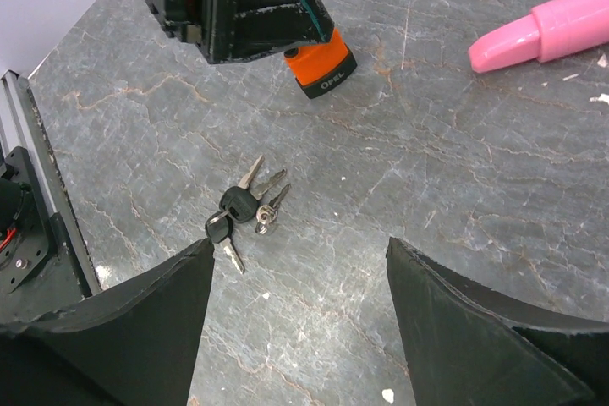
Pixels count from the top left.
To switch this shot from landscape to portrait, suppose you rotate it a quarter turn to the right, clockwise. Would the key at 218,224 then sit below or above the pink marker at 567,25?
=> Above
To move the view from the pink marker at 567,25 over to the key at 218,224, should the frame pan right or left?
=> Left
